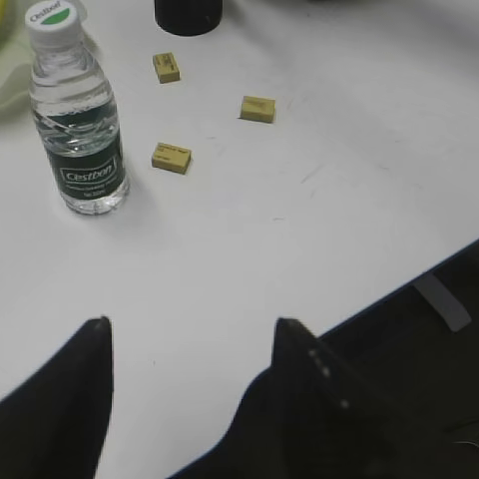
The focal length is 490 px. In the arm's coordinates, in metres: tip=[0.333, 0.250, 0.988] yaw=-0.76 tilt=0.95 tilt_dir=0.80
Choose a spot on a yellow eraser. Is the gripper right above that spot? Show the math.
Yellow eraser: at (174, 159)
Spot straight below the gripper: (181, 475)
Gap right in the image: about -0.007 m
Gap up in the image: about 0.248 m
Image right, in the arm's axes = (cos(yaw), sin(yaw)) = (cos(-0.76), sin(-0.76)) = (0.725, -0.689)
Image up, in the arm's axes = (-sin(yaw), cos(yaw)) = (0.689, 0.725)
Move = gap right * image right + gap up * image up = -0.007 * (0.725, -0.689) + 0.248 * (0.689, 0.725) = (0.166, 0.185) m
Target = tip + move = (0.333, 0.250) + (0.166, 0.185) = (0.499, 0.435) m
Distance to move = sqrt(0.166^2 + 0.185^2) = 0.249 m
Lined up (within 0.02 m)? 0.249 >= 0.02, so no
